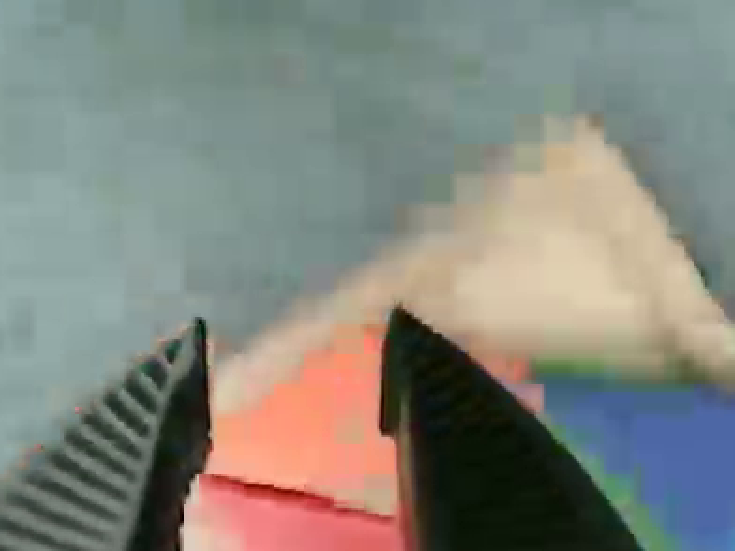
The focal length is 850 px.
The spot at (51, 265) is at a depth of 150 mm.
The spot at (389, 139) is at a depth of 146 mm.
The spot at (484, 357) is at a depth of 162 mm.
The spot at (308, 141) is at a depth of 145 mm.
